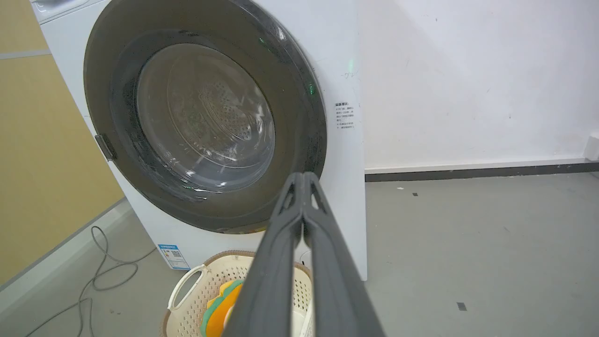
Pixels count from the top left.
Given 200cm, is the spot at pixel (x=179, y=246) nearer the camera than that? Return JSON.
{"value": true}
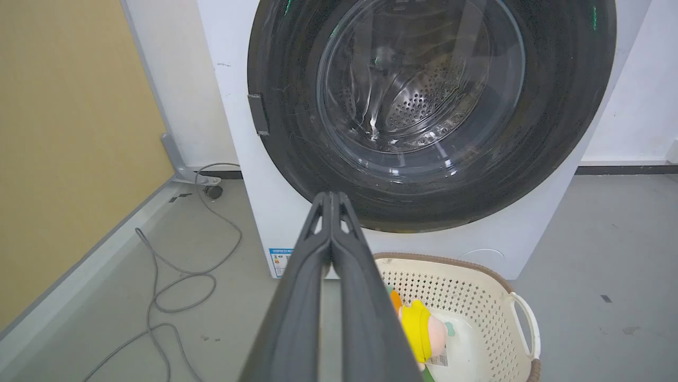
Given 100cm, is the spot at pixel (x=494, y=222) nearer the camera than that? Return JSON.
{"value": true}
